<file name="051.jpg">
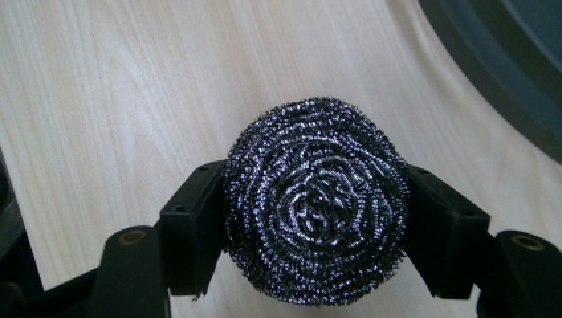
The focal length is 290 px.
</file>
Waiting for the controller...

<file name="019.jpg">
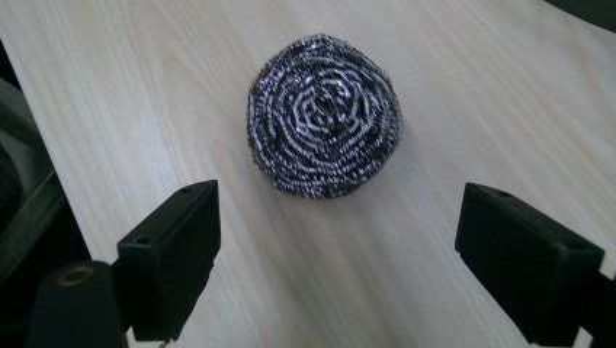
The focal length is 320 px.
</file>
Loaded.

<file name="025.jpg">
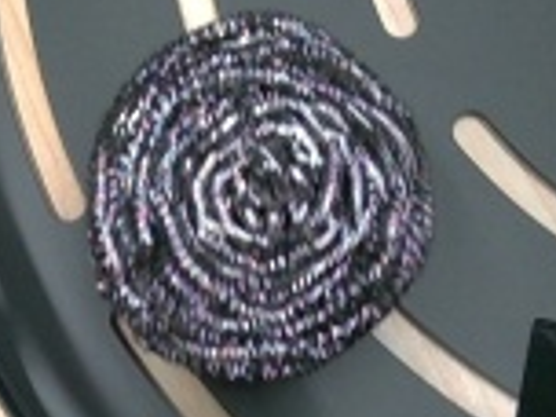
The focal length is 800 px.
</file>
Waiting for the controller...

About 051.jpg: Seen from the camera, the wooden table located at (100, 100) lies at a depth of 5.9 inches.
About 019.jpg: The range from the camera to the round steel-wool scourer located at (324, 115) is 4.4 inches.
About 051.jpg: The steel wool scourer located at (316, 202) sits 2.6 inches from the camera.
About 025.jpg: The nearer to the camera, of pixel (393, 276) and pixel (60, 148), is pixel (393, 276).
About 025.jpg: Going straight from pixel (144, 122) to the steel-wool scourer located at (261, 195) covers 0.9 inches.
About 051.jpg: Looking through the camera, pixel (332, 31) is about 6.1 inches away.
